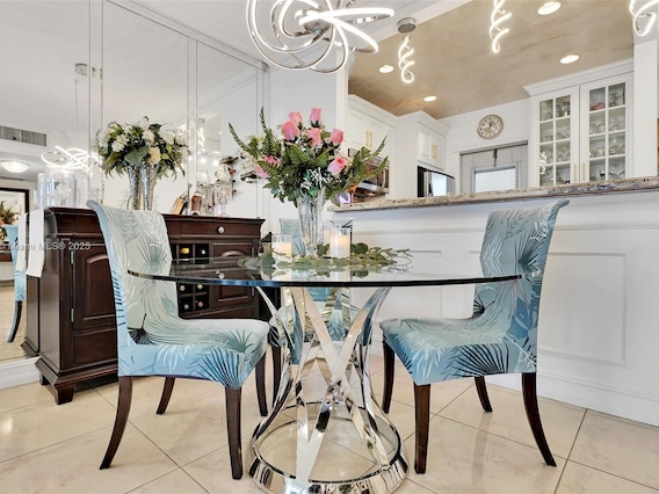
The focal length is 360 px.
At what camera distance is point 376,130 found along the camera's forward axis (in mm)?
4343

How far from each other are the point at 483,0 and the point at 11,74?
3.14 meters

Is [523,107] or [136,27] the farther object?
[523,107]

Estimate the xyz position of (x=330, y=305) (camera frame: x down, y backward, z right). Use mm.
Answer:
(260, -1604, 0)

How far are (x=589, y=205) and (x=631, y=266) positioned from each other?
13.1 inches

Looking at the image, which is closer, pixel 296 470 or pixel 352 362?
pixel 296 470

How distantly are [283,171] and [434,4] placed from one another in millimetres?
1820

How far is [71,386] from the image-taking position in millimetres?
1799

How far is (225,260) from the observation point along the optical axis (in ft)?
6.02

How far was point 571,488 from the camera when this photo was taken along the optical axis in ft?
4.05

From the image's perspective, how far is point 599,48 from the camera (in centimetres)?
346

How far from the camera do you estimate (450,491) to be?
1205mm

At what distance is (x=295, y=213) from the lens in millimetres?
3258

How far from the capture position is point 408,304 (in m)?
2.56

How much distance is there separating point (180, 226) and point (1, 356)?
1235 mm

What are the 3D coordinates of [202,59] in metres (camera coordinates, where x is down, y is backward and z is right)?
(-1.57, -2.98, -1.07)

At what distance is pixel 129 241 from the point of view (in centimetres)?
144

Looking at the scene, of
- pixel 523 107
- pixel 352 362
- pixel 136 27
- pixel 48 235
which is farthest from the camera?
pixel 523 107

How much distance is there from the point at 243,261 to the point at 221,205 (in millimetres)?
1582

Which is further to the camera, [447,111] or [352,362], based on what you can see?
[447,111]

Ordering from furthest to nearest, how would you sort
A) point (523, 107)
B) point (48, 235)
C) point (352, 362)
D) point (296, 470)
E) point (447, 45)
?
point (523, 107) → point (447, 45) → point (48, 235) → point (352, 362) → point (296, 470)

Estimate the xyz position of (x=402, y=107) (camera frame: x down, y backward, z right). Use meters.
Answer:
(-1.81, -4.71, 0.93)

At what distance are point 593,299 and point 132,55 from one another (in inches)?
130
